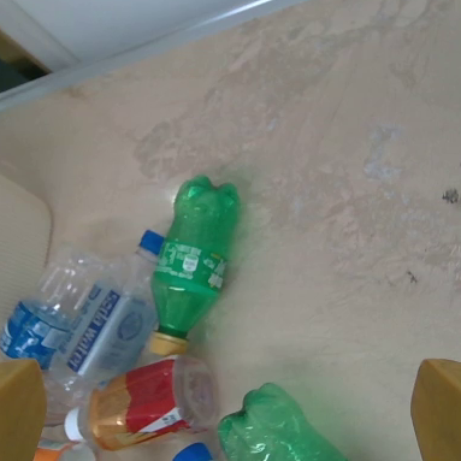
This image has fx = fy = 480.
> If the red-labelled bottle @ (x=143, y=399) were pushed a little toward the right edge of the frame, would it get farther from the centre?
No
> If the picture were flipped upside down, would the green bottle @ (x=190, y=261) be below the red-labelled bottle @ (x=143, y=399)?
Yes
